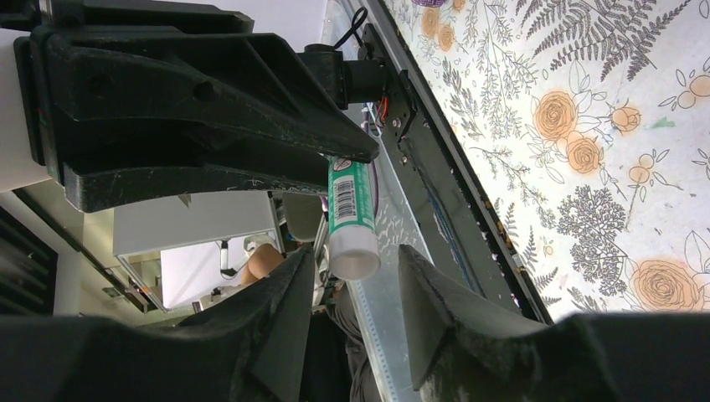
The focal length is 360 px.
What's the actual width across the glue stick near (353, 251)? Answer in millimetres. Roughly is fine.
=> 17 mm
